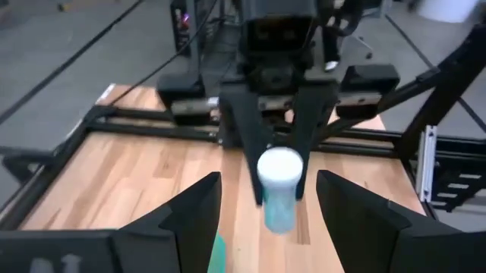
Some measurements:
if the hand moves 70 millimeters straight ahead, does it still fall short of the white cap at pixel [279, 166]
No.
